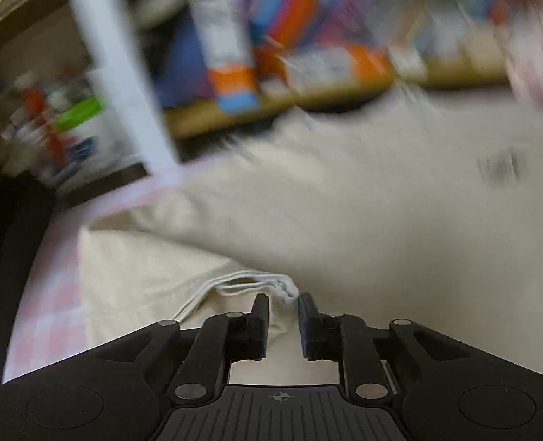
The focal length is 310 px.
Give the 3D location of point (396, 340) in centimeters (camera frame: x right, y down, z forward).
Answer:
(3.7, 3.6, 8.3)

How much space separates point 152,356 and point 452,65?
1.799 ft

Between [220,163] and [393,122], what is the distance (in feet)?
0.699

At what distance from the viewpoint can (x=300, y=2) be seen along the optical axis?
346mm

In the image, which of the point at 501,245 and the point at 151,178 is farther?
the point at 151,178

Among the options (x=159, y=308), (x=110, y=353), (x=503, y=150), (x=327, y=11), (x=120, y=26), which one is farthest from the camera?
(x=327, y=11)

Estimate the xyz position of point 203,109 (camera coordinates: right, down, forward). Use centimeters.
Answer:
(-9.1, -14.8, 38.8)

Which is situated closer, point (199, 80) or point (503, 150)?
point (503, 150)

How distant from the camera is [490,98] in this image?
0.385 meters

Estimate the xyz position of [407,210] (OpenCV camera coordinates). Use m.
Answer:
(0.116, -0.009, 0.247)

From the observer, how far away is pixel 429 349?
77mm

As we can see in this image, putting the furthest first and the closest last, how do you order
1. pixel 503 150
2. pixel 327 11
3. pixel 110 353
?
pixel 327 11 > pixel 503 150 > pixel 110 353

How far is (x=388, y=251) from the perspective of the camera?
0.728 feet

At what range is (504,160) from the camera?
0.271 metres

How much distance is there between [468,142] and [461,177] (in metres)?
0.075

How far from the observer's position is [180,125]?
0.368 m

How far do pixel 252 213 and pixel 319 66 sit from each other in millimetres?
222

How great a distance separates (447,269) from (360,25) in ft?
1.219

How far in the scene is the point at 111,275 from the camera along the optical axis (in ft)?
0.700

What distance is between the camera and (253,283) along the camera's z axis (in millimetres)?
173

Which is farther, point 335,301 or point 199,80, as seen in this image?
point 199,80

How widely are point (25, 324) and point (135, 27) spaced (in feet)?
1.135

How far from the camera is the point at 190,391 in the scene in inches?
2.36
